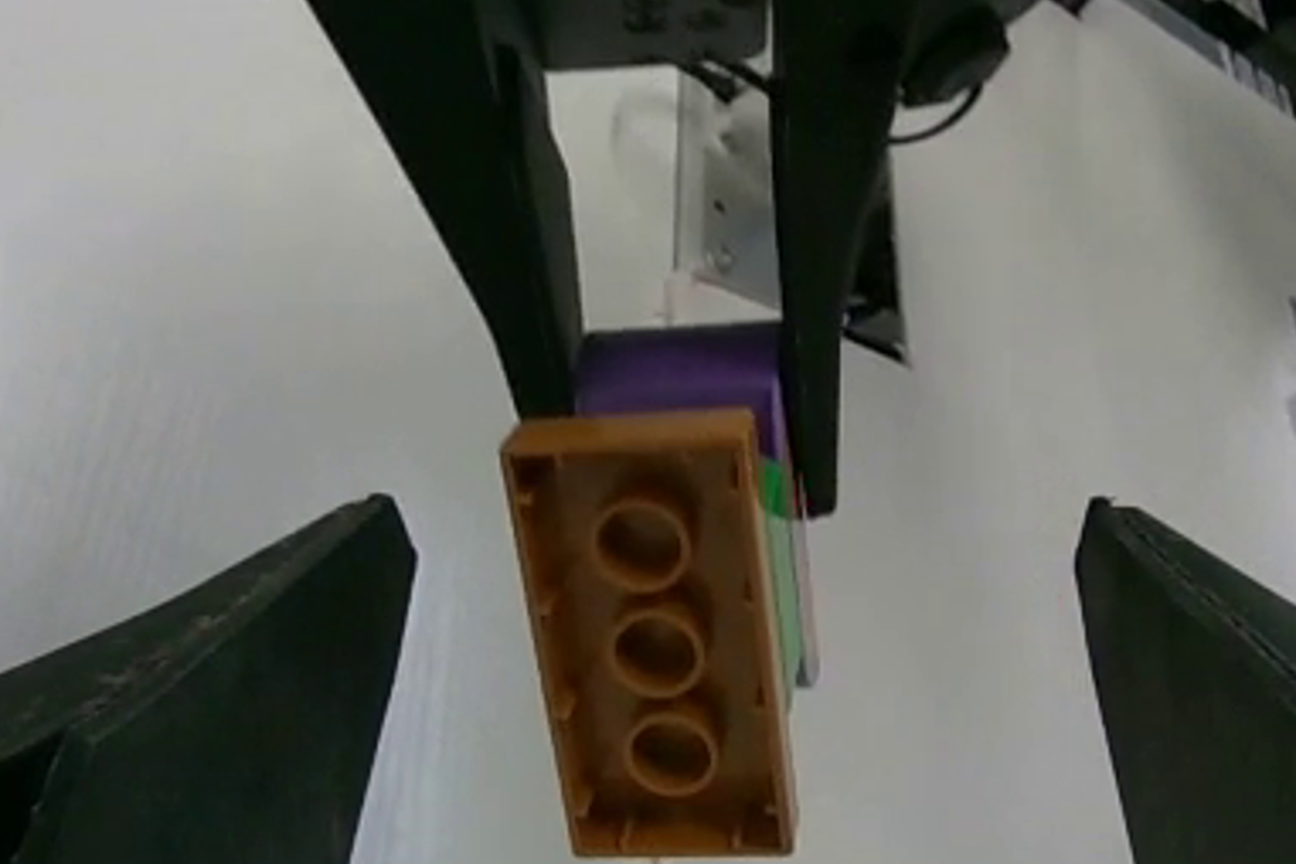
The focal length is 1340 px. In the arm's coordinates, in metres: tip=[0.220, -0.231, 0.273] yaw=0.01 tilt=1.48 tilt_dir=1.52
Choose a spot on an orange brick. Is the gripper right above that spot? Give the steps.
Orange brick: pixel (658, 637)
Spot straight below the gripper: (563, 660)
Error right in the image ≈ 0.010 m
Error up in the image ≈ 0.003 m
Image right, in the arm's axes = (cos(yaw), sin(yaw)) = (cos(0.01), sin(0.01)) = (1.000, 0.010)
Image up, in the arm's axes = (-sin(yaw), cos(yaw)) = (-0.010, 1.000)
Move = error right × image right + error up × image up = 0.010 × (1.000, 0.010) + 0.003 × (-0.010, 1.000) = (0.010, 0.003) m
Goal = tip + move = (0.220, -0.231) + (0.010, 0.003) = (0.230, -0.228) m
Length of the move = √(0.010² + 0.003²) = 0.010 m
Lined up (within 0.02 m)? 0.010 < 0.02, so yes
